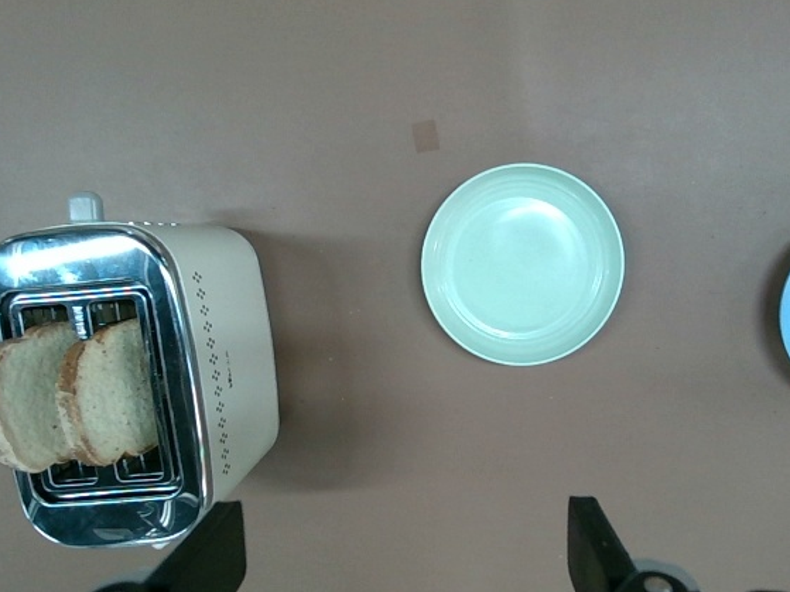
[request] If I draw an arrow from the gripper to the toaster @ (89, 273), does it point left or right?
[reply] left
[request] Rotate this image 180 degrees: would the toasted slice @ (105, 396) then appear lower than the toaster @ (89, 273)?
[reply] no
